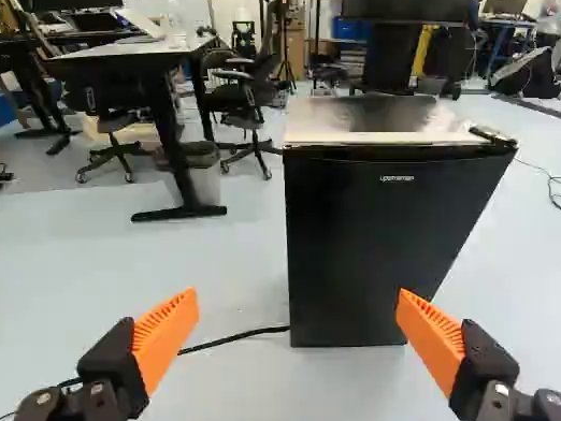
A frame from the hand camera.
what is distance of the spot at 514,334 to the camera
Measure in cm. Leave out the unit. 89.4
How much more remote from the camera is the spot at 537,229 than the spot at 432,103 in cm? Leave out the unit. 70.0
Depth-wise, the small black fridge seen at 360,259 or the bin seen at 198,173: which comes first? small black fridge
